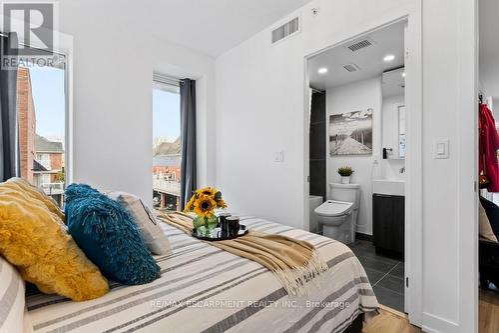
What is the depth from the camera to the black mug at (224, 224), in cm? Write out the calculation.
Opposite edges: (225, 212), (221, 238)
Physical size across the line of sight ≈ 18.0 cm
Size in the image = √((225 − 221)² + (238 − 212)²) = 26 px
Focal length ≈ 260 px
Distance = focal length × physical size / size in the image = 260 × 18.0 / 26 = 180.0 cm
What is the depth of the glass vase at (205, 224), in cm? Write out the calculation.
Opposite edges: (192, 222), (217, 222)
Physical size across the line of sight ≈ 17.7 cm
Size in the image = 217 − 192 = 25 px
Distance = focal length × physical size / size in the image = 260 × 17.7 / 25 = 184.1 cm
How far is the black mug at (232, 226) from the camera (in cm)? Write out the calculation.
Opposite edges: (232, 216), (233, 237)
Physical size across the line of sight ≈ 14.5 cm
Size in the image = √((233 − 232)² + (237 − 216)²) = 21 px
Distance = focal length × physical size / size in the image = 260 × 14.5 / 21 = 179.5 cm
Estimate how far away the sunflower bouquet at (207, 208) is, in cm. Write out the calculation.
Opposite edges: (218, 189), (195, 231)
Physical size across the line of sight ≈ 31.5 cm
Size in the image = √((218 − 195)² + (231 − 189)²) = 48 px
Distance = focal length × physical size / size in the image = 260 × 31.5 / 48 = 170.6 cm
